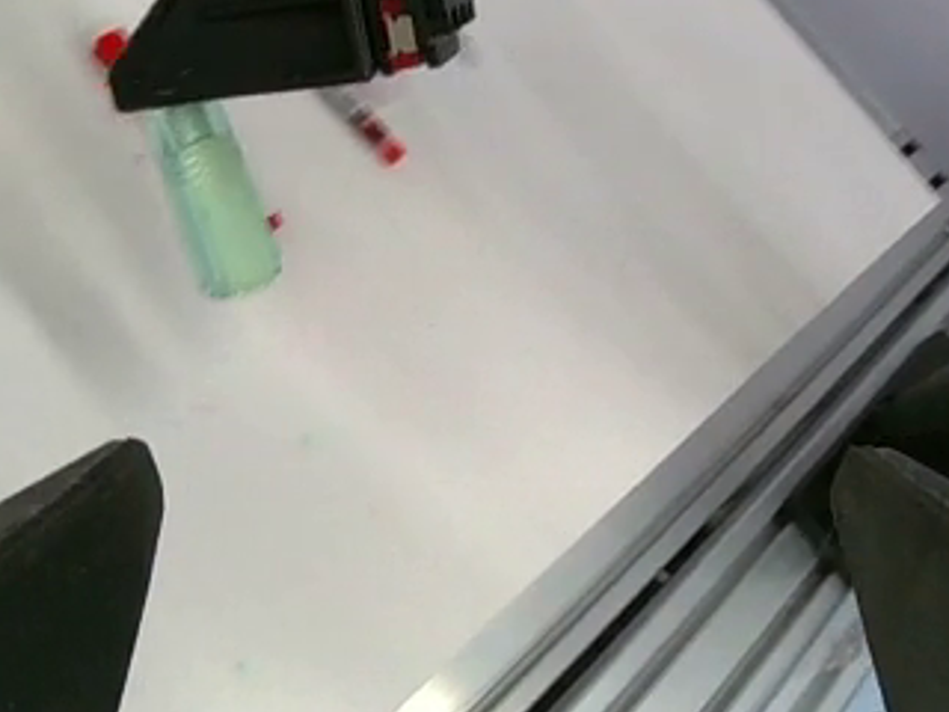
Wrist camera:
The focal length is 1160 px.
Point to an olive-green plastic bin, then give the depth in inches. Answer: olive-green plastic bin not found
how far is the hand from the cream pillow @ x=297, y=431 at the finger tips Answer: not in view
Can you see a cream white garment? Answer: nope
